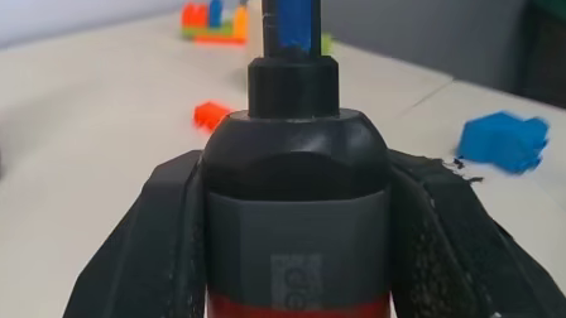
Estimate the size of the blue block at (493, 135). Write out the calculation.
Actual size ≈ 6.1 cm
Edge pixels: (464, 127), (541, 150)
Size in the image = √((541 - 464)² + (150 - 127)²) = 80 px
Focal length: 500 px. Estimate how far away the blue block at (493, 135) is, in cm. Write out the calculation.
Distance from the camera = focal length · actual size / size in the image = 500 · 6.1 / 80 = 38.1 cm
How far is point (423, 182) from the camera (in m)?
0.078
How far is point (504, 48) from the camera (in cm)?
89.0
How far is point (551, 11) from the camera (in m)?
0.829
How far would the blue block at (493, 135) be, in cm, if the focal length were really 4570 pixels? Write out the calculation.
Distance from the camera = focal length · actual size / size in the image = 4570 · 6.1 / 80 = 348.5 cm
